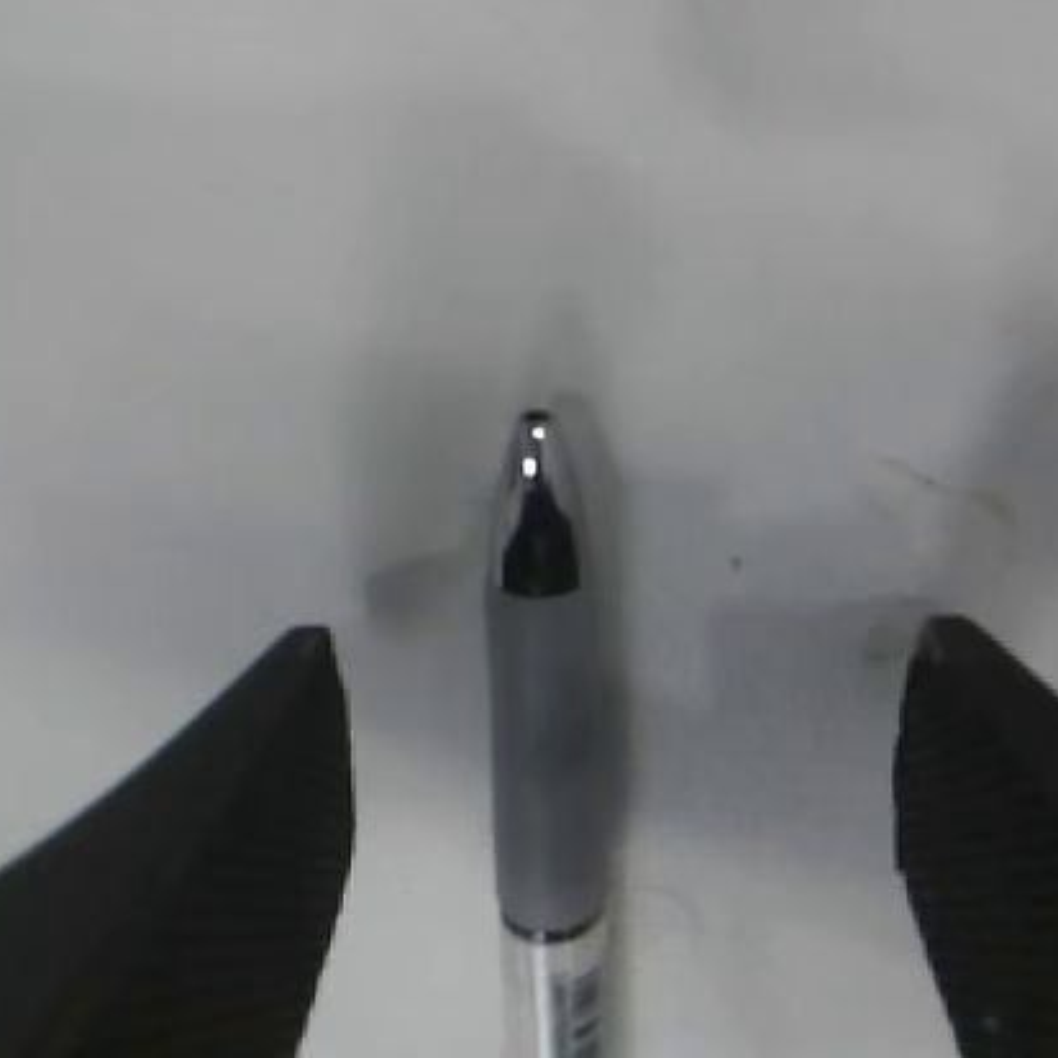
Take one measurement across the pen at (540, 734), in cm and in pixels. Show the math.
Physical size ~ 1.2 cm
Opposite edges: (493, 736), (609, 732)
Apparent size = sqrt((609 - 493)**2 + (736 - 732)**2) = 116 px
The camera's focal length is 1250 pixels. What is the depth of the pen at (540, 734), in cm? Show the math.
Distance from the camera = focal length * physical size / apparent size = 1250 * 1.2 / 116 = 12.9 cm
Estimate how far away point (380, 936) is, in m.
0.15
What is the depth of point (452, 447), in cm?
12.3
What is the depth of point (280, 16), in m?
0.11
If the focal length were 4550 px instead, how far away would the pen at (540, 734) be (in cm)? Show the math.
Distance from the camera = focal length * physical size / apparent size = 4550 * 1.2 / 116 = 47.1 cm
